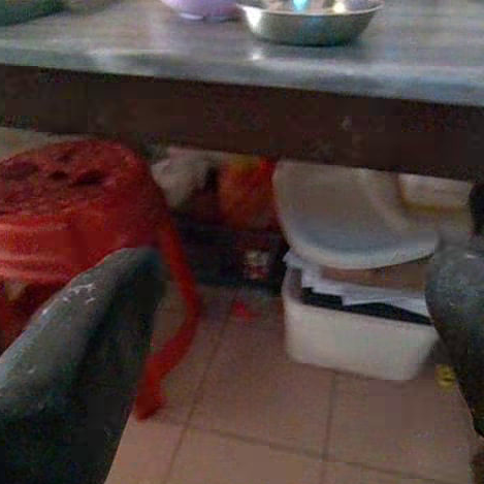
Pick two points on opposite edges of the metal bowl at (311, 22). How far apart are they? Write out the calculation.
True size ≈ 10.9 cm
Endpoints: (247, 22), (368, 22)
Size in pixels = 368 - 247 = 121 px
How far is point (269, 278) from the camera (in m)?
1.043
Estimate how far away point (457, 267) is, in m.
0.090
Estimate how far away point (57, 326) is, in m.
0.064
